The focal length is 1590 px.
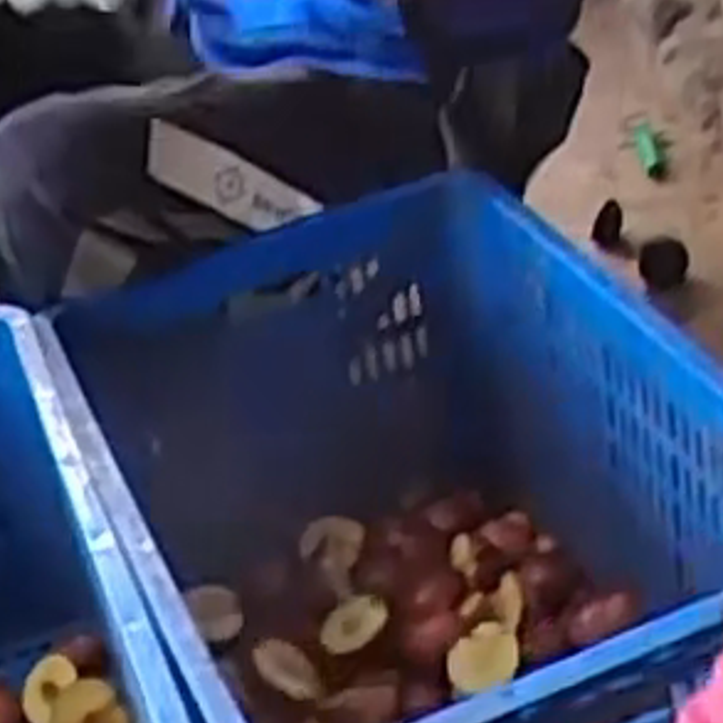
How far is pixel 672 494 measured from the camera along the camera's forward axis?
1041 millimetres

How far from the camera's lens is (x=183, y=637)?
2.791ft

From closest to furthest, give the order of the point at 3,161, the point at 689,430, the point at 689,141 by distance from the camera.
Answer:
1. the point at 689,430
2. the point at 3,161
3. the point at 689,141

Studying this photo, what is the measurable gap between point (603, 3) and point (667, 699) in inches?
52.60

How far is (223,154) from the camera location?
1.203 meters

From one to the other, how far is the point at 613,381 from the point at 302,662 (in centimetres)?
30.6

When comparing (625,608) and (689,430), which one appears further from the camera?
(625,608)

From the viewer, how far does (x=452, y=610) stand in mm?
1213

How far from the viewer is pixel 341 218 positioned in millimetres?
1255

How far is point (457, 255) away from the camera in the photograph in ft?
4.221

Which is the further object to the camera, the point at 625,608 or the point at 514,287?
the point at 514,287

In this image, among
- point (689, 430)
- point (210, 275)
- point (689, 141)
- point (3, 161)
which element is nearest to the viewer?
point (689, 430)

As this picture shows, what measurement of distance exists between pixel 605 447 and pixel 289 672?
0.280 metres

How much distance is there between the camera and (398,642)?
3.903 feet

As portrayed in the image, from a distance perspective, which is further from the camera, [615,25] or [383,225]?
[615,25]

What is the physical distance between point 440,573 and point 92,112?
1.494 feet

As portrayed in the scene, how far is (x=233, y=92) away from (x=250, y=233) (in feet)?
0.356

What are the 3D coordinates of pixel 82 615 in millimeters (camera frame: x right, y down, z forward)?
(-241, 220, 1361)

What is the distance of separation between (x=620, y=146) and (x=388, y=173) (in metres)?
0.723

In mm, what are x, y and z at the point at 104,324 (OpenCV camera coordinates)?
(-196, -28, 1205)

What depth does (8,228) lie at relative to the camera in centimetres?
122.1

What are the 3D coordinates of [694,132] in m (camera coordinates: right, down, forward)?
(0.383, -0.264, 1.841)

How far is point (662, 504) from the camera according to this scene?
41.74 inches
